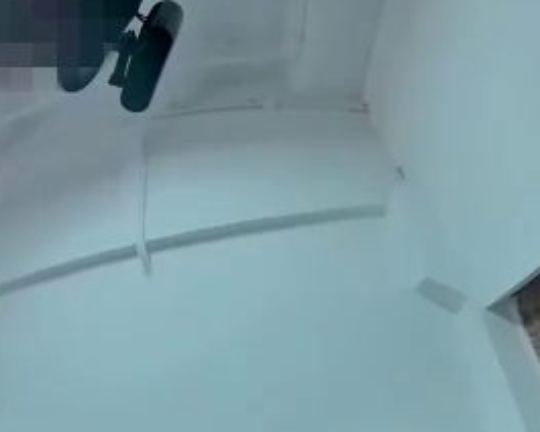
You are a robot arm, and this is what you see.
<question>depth of the point at column 98, row 133
[cm] No need to be exact. Don't use digits.</question>
<answer>Two hundred five centimetres</answer>
<question>Measure how far the point at column 155, row 288 and the point at column 229, row 98 are from each other. [cm] No need to be exact. Don't use digits.</question>
<answer>One hundred thirty-four centimetres</answer>
<question>Find the depth of the point at column 504, row 60. [cm] No need to be exact. Don't use digits.</question>
<answer>Ninety-three centimetres</answer>
<question>Is the point at column 155, row 288 farther from the camera than the point at column 229, row 98, or is it the other way around?</question>
<answer>The point at column 229, row 98</answer>
<question>What depth does the camera see the point at column 357, row 147 at? [cm] No need to be exact. Don't use digits.</question>
<answer>One hundred eighty-six centimetres</answer>
<question>Estimate, in the real 3D scene, the distance from the point at column 357, row 147 to the point at column 98, row 133. [cm] No need to be exact. Don't use digits.</question>
<answer>One hundred sixty-three centimetres</answer>
<question>Distance of the point at column 292, row 235 relative to the point at column 420, row 104? [cm] No need to be exact. Don't use digits.</question>
<answer>Ninety-three centimetres</answer>
